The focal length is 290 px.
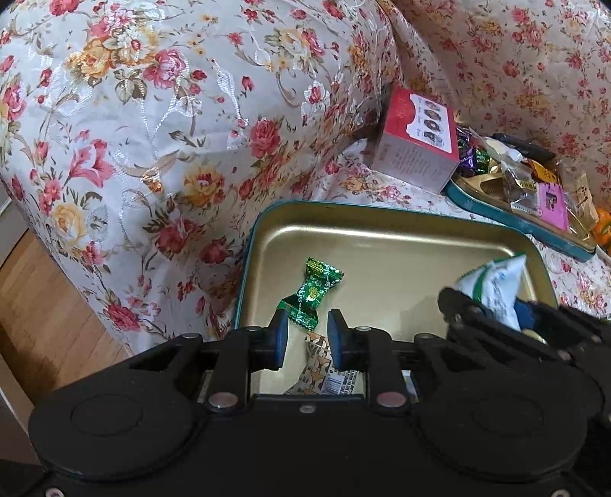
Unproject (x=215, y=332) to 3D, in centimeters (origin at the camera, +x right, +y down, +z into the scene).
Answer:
(-7.2, 6.4, 20.6)

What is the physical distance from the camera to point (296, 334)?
0.689 ft

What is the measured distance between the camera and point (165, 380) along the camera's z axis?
0.062 m

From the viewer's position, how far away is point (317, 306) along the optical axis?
0.214 m

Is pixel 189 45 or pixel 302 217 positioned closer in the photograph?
pixel 189 45

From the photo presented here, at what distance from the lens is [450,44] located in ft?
0.978

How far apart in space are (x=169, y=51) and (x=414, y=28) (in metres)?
0.352

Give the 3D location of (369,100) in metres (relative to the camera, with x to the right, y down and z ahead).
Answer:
(0.072, -0.175, 0.299)

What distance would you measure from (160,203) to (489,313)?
179mm

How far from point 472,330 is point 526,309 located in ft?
0.226

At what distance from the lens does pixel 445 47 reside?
312 mm

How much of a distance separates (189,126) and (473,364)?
15.8cm

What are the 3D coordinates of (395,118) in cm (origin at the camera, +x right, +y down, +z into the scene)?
(10.4, -15.5, 30.3)

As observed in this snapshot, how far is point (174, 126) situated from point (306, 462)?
14.4 cm

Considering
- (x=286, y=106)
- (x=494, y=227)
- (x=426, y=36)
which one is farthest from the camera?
(x=426, y=36)

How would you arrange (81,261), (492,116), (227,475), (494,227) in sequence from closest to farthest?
(227,475) → (81,261) → (494,227) → (492,116)

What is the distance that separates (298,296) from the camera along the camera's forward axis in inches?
8.41

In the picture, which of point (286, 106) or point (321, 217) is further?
point (321, 217)

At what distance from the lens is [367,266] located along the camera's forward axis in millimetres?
252

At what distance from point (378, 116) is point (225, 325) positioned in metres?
0.318

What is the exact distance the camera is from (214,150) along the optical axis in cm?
13.7

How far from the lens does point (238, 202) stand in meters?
0.177

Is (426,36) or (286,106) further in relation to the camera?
(426,36)
